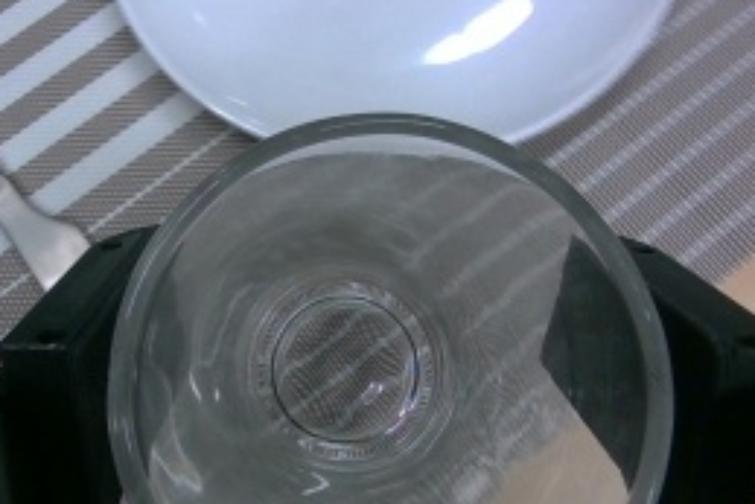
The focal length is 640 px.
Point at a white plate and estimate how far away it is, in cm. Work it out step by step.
Pixel: (464, 10)
Edges: (129, 20), (660, 20)
Apparent span = 660 − 129 = 531 px
Physical span ≈ 17.3 cm
Depth = focal length × physical span ÷ apparent span = 640 × 17.3 ÷ 531 = 20.9 cm
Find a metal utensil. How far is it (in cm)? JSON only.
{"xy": [48, 243], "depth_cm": 21.0}
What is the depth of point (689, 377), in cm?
7.5
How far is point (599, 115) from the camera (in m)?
0.212
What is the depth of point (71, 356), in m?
0.071
